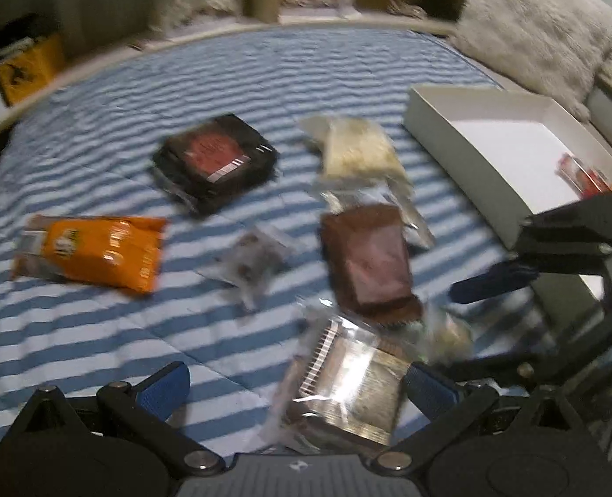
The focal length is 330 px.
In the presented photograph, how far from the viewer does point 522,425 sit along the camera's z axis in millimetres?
60

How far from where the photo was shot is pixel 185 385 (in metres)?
0.127

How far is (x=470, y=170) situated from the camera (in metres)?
0.265

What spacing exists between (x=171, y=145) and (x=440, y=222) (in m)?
0.224

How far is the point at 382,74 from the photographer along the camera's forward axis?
0.403 metres

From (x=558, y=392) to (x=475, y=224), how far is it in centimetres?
21.3

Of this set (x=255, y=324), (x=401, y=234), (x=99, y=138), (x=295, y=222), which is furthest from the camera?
(x=99, y=138)

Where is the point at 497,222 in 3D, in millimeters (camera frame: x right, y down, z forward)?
(167, -27, 251)

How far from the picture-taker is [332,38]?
0.472 meters

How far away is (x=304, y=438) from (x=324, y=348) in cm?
4.5

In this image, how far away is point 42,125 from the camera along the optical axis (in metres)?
0.312

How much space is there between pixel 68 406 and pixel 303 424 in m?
0.103

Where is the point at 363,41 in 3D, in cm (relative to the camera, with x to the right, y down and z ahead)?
(9.9, -35.9, 47.7)

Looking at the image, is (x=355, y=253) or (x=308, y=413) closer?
(x=308, y=413)

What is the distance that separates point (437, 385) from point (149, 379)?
10.7 centimetres

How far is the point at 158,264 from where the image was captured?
0.198 metres

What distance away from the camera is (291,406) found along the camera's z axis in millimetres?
137

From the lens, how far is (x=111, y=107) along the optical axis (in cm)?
31.3

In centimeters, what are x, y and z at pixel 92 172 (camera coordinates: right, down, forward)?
(-19.2, -7.5, 24.6)

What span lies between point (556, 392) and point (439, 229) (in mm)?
193

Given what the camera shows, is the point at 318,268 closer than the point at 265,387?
No

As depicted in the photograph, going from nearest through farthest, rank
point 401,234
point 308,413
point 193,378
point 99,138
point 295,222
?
point 308,413 → point 193,378 → point 401,234 → point 295,222 → point 99,138

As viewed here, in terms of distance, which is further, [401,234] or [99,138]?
[99,138]
